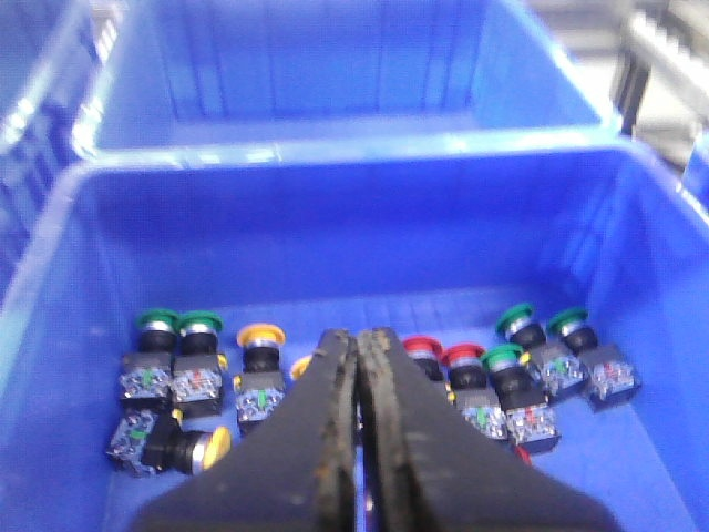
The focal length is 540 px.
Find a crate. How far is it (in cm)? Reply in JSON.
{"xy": [201, 72], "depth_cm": 65.8}
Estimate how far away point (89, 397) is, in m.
0.350
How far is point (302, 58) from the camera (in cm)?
66.4
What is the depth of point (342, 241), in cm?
44.4
